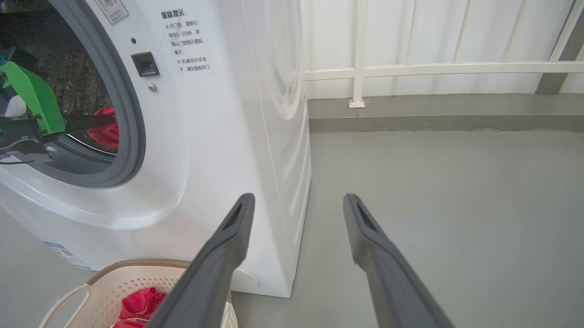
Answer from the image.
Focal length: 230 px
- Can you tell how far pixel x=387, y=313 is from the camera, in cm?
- Roughly 6.2 cm.
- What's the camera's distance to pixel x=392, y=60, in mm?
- Roughly 1060 mm.
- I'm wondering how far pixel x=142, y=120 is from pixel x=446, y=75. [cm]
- Roughly 132.9 cm.
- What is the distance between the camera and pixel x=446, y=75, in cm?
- Roughly 108.0 cm.
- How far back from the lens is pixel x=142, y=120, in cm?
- Roughly 26.9 cm.
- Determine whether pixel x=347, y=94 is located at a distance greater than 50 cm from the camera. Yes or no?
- Yes.
